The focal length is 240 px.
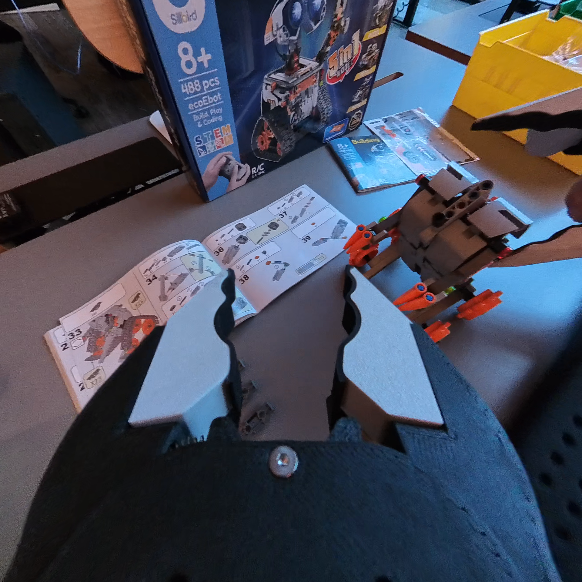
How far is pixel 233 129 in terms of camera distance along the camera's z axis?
29.4cm

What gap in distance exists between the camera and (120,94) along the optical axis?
177.6 cm

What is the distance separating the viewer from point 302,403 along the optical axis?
234mm

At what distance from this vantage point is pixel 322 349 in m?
0.258

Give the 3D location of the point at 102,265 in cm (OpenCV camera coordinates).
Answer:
(-23.0, -3.2, 29.7)

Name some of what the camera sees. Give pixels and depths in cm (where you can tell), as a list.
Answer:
- yellow bin (516,72): 39.0 cm
- tall blue kit box (267,88): 28.4 cm
- open instruction booklet (201,277)
- grey table (94,283): 28.5 cm

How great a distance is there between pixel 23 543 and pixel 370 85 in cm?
53.3

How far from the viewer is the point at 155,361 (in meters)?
0.077

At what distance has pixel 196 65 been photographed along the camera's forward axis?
22.7cm

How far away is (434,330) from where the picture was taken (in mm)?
236

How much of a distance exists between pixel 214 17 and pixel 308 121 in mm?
171

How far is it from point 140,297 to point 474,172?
520 millimetres

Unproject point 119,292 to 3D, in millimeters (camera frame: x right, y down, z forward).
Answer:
(-190, 2, 269)

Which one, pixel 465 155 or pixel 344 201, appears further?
pixel 465 155

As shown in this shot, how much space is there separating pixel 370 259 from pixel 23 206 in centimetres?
46.8

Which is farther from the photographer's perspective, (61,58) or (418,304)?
(61,58)

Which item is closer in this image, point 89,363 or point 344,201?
point 89,363

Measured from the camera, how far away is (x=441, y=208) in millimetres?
169
